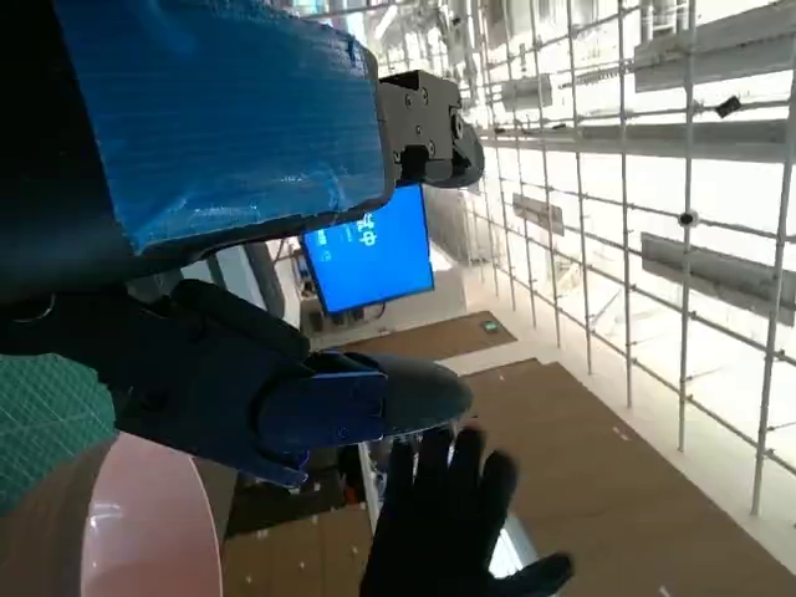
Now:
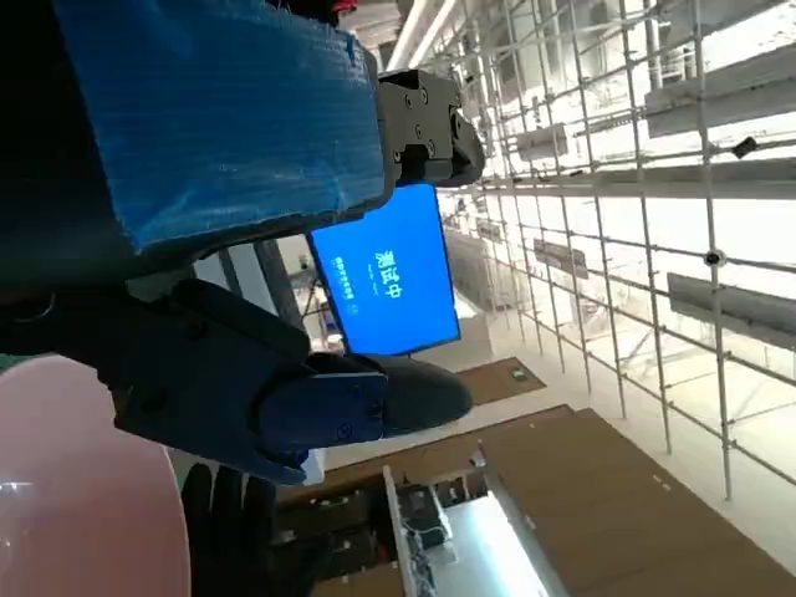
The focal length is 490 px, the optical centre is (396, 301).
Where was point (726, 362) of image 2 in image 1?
[691, 322]
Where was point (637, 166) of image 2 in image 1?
[620, 121]
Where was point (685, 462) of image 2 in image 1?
[644, 415]
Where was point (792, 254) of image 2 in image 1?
[763, 218]
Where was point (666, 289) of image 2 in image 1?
[638, 248]
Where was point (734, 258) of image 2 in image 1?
[707, 219]
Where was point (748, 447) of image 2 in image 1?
[703, 402]
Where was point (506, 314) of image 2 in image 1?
[482, 267]
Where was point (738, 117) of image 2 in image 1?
[725, 75]
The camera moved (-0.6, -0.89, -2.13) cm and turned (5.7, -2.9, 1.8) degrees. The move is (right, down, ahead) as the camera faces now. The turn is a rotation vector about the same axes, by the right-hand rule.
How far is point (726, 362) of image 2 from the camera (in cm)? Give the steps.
In image 1: (691, 322)
Lens distortion: small
Without the rotation = (691, 322) rotated by (-5.7, 2.9, -1.8) degrees = (730, 363)
Parallax in x = 730 − 726 = 4 px, too small to triangulate
Depth by eye ≈ 292.5 cm
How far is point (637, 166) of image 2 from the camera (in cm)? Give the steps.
In image 1: (620, 121)
Lens distortion: small
Without the rotation = (620, 121) rotated by (-5.7, 2.9, -1.8) degrees = (638, 164)
Parallax in y = 164 − 166 = -2 px, too small to triangulate
Depth by eye ≈ 313.6 cm
